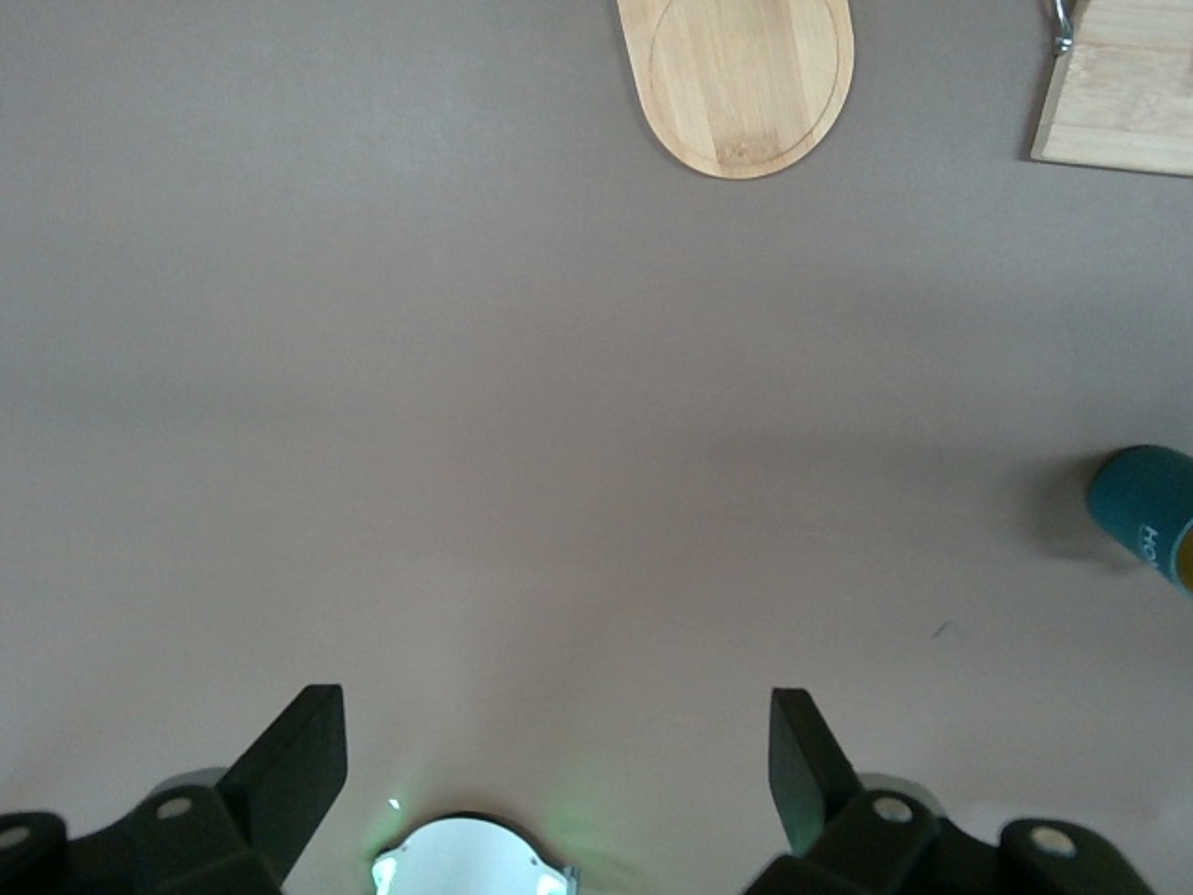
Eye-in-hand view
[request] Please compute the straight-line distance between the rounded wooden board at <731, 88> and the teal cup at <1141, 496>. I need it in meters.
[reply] 0.394
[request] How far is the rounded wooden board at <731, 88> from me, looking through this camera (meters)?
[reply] 0.463
